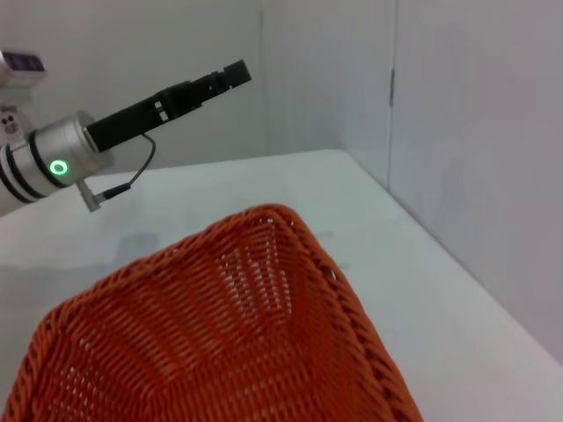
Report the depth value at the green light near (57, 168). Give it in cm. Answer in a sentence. In camera coordinates, the green light near (57, 168) has a depth of 43.4 cm.
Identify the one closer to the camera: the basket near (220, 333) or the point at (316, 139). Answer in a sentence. Comparing how far the basket near (220, 333) and the point at (316, 139) are from the camera, the nearer is the basket near (220, 333).
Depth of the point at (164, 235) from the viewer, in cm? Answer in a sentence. From the lens, the point at (164, 235) is about 65.1 cm away.
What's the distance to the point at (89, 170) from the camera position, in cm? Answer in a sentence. The distance between the lens and the point at (89, 170) is 44.5 cm.
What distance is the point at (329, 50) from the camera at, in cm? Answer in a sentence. Looking through the camera, the point at (329, 50) is about 84.5 cm away.
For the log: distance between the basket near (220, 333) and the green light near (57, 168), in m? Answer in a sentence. From the basket near (220, 333) to the green light near (57, 168) it is 0.187 m.
